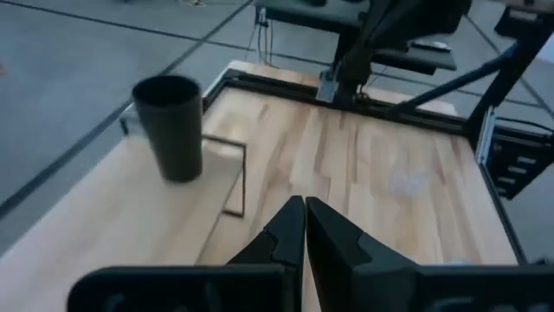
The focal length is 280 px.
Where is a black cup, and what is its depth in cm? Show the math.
Position in the image: (166, 94)
Edge pixels: (166, 76), (168, 179)
Size in the image = √((168 − 166)² + (179 − 76)²) = 103 px
Actual size ≈ 12.0 cm
Depth = focal length × actual size / size in the image = 280 × 12.0 / 103 = 32.6 cm
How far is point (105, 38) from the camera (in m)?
2.335
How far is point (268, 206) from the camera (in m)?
0.503
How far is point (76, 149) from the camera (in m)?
1.588
